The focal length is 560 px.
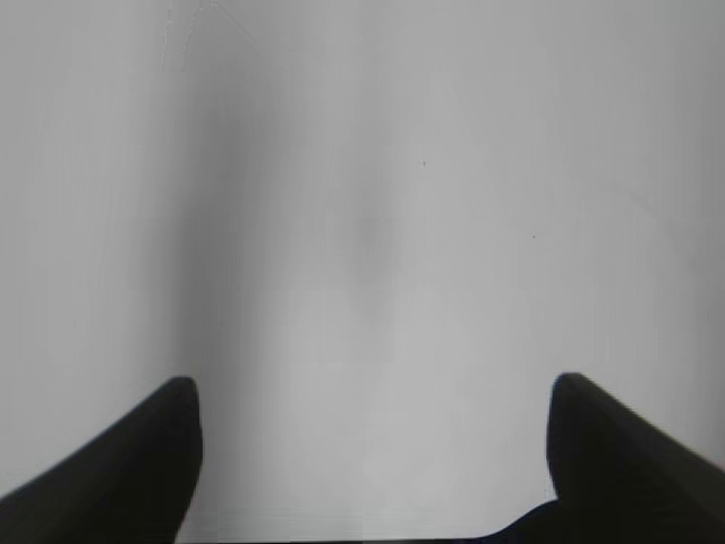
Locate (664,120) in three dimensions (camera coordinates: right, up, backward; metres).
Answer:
(0.193, 0.085, -0.360)

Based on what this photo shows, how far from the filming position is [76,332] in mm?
375

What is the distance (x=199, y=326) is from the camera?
1.221ft

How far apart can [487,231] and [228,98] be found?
0.637 feet

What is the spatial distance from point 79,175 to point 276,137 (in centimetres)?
13.5

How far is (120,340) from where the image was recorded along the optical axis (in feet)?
1.227

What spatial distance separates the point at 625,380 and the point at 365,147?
0.224 meters

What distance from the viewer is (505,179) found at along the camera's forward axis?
0.365 meters

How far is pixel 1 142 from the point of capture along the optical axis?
37.9 centimetres

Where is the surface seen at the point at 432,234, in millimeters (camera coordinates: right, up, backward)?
(46, 13, -367)

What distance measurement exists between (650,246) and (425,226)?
14.3 centimetres

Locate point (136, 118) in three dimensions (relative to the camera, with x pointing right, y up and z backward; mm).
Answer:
(-152, 91, -376)

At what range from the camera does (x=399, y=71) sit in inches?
14.58

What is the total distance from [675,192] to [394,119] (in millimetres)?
186

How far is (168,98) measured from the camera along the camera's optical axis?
37.6 centimetres

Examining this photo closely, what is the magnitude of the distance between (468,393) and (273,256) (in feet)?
0.513

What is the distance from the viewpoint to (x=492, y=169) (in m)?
0.366

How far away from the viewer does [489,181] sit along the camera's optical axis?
36.6 centimetres
